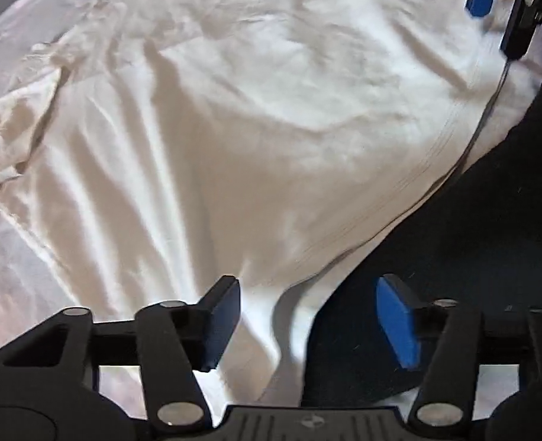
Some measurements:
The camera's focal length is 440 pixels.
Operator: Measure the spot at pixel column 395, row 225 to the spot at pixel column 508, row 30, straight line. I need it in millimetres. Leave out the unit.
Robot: 133
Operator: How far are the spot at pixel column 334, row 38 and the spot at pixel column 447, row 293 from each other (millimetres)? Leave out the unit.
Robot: 229
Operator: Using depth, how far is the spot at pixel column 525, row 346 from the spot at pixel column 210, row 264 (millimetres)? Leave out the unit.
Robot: 198
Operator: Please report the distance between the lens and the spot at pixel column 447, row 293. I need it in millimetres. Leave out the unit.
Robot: 170
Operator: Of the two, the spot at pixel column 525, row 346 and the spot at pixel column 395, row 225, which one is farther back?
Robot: spot at pixel column 395, row 225
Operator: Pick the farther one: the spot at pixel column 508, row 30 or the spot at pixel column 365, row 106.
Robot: spot at pixel column 365, row 106
